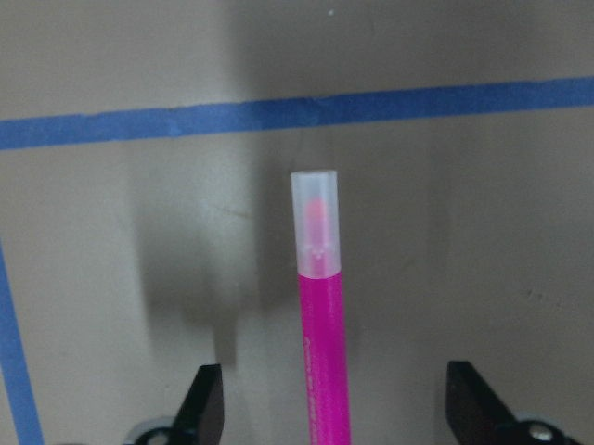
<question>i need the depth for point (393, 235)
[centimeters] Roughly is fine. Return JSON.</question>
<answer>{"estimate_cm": 16}</answer>
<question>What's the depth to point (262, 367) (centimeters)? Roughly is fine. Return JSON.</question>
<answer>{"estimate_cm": 17}</answer>
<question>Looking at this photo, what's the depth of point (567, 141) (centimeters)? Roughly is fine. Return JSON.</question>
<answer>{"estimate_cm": 15}</answer>
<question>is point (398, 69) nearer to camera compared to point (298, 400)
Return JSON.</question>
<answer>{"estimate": true}</answer>
